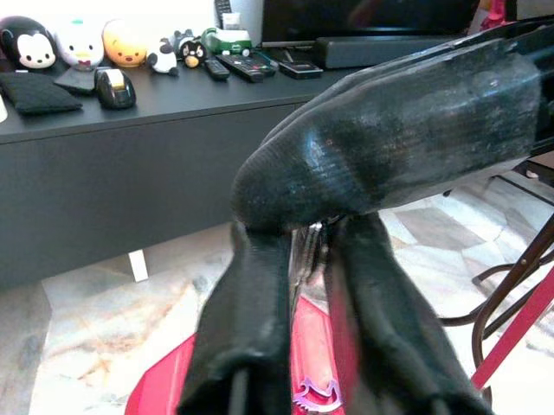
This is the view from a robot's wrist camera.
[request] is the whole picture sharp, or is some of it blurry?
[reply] some of it is blurry, especially the dark gripper parts near the bottom.
[request] i need the depth for the spot @ x=317, y=392
A rough figure will do. Tell me briefly.
[reply] Roughly 41cm.
[request] For this image, determine the depth of the spot at x=42, y=105. A rough figure will do. Tell me briefly.
[reply] Roughly 61cm from the viewpoint.
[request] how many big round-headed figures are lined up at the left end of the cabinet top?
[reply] three
[request] Can you tell how far the spot at x=418, y=72 is from the camera? A rough figure will do. Tell me briefly.
[reply] Its depth is about 7cm.
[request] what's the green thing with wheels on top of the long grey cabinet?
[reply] it's a toy vehicle.
